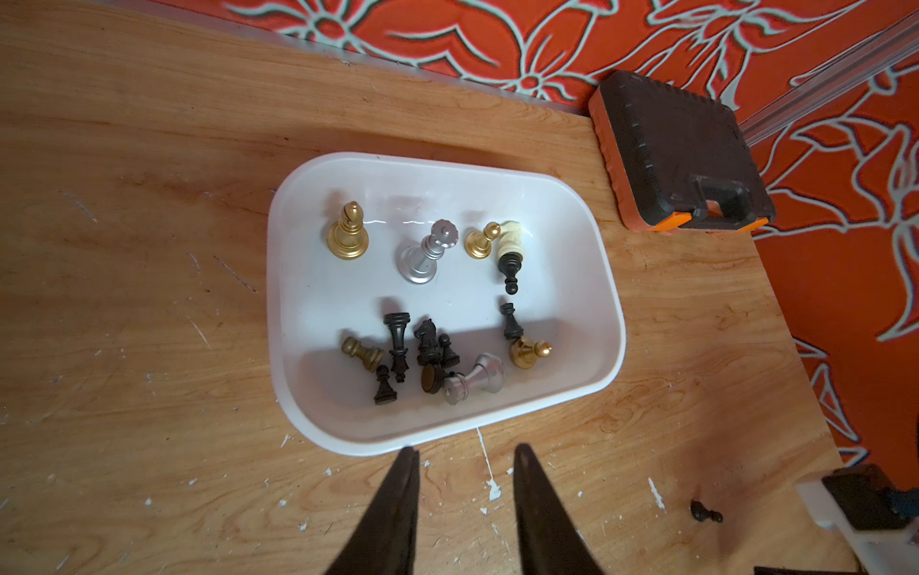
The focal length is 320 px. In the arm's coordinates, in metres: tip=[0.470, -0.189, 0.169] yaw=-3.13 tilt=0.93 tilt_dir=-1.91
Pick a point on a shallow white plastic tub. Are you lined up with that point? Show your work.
Shallow white plastic tub: pixel (330, 296)
Where the gripper would land, going straight down: (392, 440)
Offset right in the image ≈ -0.042 m
Offset up in the image ≈ 0.086 m
Image right, in the arm's axes = (cos(yaw), sin(yaw)) = (cos(-3.13), sin(-3.13)) = (-1.000, -0.012)
Image up, in the arm's axes = (-sin(yaw), cos(yaw)) = (0.012, -1.000)
Move = offset right × image right + offset up × image up = -0.042 × (-1.000, -0.012) + 0.086 × (0.012, -1.000) = (0.043, -0.085) m
Target = tip + move = (0.470, -0.189) + (0.043, -0.085) = (0.513, -0.274) m
Length of the move = √(0.043² + (-0.085)²) = 0.095 m
Lined up (within 0.02 m)? 0.095 ≥ 0.02, so no
